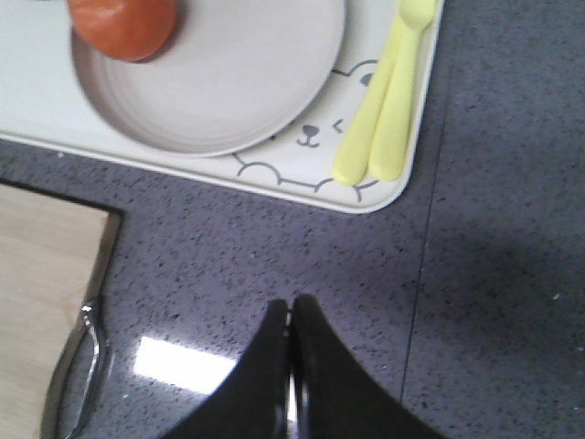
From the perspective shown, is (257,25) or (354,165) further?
(257,25)

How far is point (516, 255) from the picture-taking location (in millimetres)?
281

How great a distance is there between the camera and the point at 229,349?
0.979 feet

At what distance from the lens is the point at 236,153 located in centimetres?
32.0

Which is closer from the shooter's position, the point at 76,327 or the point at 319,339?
the point at 319,339

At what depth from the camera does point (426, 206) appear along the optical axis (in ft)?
0.970

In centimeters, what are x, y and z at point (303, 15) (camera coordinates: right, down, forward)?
(1.0, -14.2, 33.1)

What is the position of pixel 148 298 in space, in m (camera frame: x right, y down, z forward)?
(-0.098, 0.062, 0.314)

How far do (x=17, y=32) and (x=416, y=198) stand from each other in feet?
1.125

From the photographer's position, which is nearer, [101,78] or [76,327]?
[76,327]

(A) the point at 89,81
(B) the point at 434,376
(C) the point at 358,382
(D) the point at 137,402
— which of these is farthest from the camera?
(A) the point at 89,81

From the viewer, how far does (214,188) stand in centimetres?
32.1

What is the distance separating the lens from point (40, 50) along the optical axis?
36.3cm

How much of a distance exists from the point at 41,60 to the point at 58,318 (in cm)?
20.4

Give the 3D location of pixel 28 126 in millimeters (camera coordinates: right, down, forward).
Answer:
(-201, -63, 349)

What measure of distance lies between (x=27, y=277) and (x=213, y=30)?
0.725 feet

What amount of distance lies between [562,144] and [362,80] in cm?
13.5

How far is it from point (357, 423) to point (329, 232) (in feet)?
0.789

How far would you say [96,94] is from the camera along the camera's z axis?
1.064 ft

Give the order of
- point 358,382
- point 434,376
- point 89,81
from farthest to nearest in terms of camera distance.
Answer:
point 89,81, point 434,376, point 358,382

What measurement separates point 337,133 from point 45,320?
235mm

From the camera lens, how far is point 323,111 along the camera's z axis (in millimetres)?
315

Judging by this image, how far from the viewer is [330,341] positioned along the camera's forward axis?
8.9 cm
